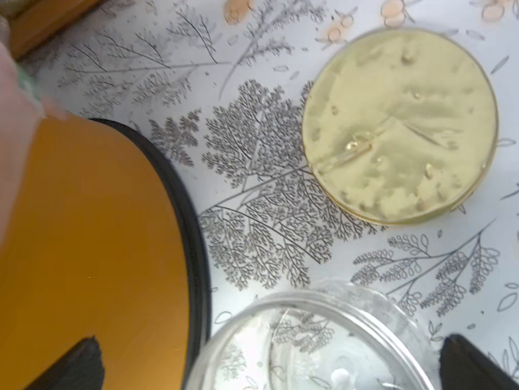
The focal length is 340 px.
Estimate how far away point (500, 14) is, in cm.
15.3
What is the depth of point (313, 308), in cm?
16.1
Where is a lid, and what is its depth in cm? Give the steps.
Position in the image: (400, 111)
Edges: (399, 28), (399, 222)
Size in pixels = 222 - 28 = 194 px
Physical size ≈ 8.2 cm
Distance = focal length · physical size / size in pixels = 340 · 8.2 / 194 = 14.4 cm
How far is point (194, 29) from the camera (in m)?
0.224
